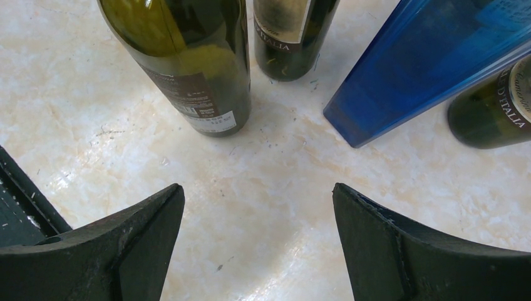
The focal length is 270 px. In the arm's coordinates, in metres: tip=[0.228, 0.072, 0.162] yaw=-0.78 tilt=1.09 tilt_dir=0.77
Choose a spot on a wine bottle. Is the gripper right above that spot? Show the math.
Wine bottle: pixel (489, 112)
Spot straight below the gripper: (254, 202)
Offset right in the picture ≈ 0.229 m
Offset up in the picture ≈ 0.084 m
Picture right, in the arm's axes = (cos(yaw), sin(yaw)) = (cos(-0.78), sin(-0.78)) = (0.711, -0.703)
Picture up, in the arm's axes = (-sin(yaw), cos(yaw)) = (0.703, 0.711)
Move = offset right · picture right + offset up · picture up = 0.229 · (0.711, -0.703) + 0.084 · (0.703, 0.711) = (0.222, -0.101) m
Goal = tip + move = (0.228, 0.072) + (0.222, -0.101) = (0.450, -0.029) m
Distance to move = √(0.222² + (-0.101)²) = 0.244 m
Lined up (within 0.02 m)? 0.244 ≥ 0.02, so no
